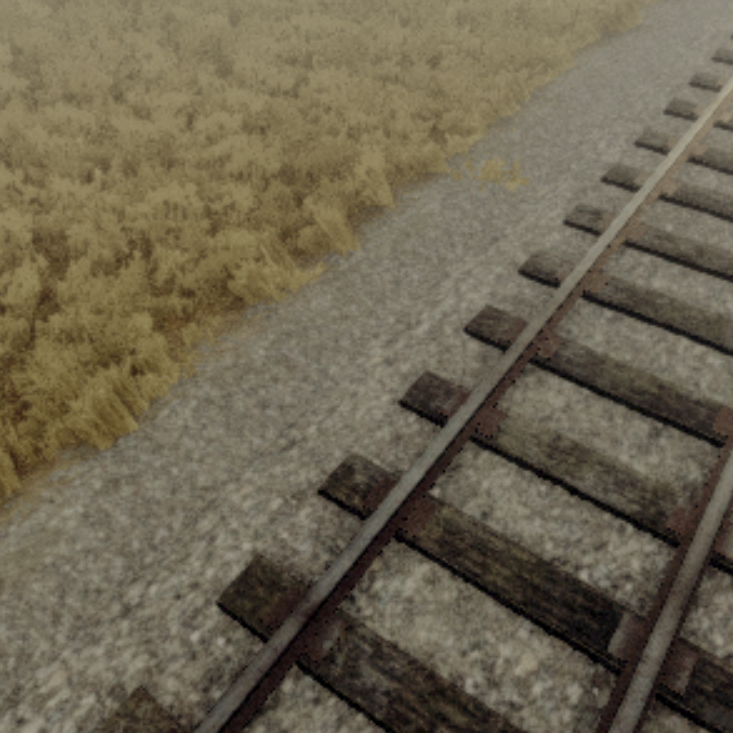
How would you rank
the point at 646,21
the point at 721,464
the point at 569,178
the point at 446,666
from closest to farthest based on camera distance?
1. the point at 446,666
2. the point at 721,464
3. the point at 569,178
4. the point at 646,21

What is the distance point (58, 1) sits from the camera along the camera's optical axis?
501 inches

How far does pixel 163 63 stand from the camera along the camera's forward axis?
10.6 meters

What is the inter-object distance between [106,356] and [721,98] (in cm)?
771

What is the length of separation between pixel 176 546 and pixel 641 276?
15.7 feet

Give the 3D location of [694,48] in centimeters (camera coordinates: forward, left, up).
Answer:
(1192, -442, 444)

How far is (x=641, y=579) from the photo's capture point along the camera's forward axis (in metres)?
5.15

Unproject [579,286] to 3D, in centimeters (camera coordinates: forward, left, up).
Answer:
(716, -172, 69)

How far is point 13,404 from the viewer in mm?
6355

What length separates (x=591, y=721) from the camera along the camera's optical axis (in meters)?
4.45

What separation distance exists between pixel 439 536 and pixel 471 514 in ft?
1.11

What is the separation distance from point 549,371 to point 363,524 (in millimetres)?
2263

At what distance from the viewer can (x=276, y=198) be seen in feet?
29.2

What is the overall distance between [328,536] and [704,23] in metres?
11.4

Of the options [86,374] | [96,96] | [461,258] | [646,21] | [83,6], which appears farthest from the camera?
[646,21]

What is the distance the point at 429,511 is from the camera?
5206 millimetres

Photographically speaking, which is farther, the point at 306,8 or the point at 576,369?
the point at 306,8

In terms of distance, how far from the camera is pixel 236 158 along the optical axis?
863 centimetres

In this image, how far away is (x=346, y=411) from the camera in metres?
5.88

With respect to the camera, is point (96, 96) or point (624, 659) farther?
point (96, 96)

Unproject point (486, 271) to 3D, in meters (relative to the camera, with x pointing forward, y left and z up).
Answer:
(7.37, -1.00, 0.86)

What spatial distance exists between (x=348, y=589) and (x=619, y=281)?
3987 millimetres

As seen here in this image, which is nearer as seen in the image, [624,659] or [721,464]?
[624,659]
